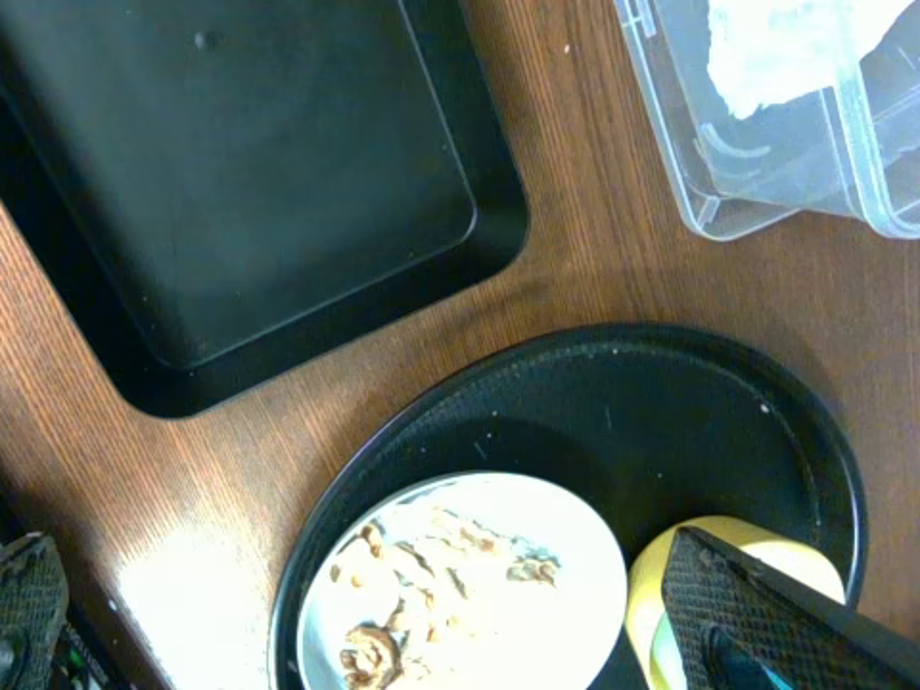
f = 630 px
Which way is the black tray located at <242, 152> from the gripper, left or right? left
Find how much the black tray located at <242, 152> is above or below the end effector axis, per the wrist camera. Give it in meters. up: 0.028
